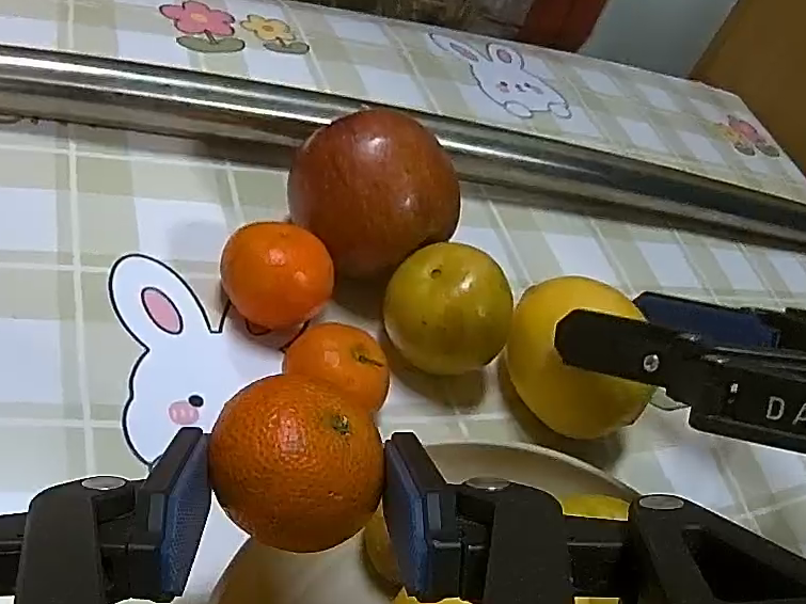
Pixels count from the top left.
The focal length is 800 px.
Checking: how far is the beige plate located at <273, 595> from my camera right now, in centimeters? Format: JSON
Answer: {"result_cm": 19.2}
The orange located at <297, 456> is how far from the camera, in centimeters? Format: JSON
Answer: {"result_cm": 13.7}
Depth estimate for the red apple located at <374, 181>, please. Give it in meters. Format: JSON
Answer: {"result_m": 0.273}
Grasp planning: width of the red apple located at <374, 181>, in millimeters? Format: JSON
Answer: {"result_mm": 58}
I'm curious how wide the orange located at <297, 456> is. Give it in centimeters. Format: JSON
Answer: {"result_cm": 3.3}
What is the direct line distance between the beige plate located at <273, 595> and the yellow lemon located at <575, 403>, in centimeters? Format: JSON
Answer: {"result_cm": 12.9}
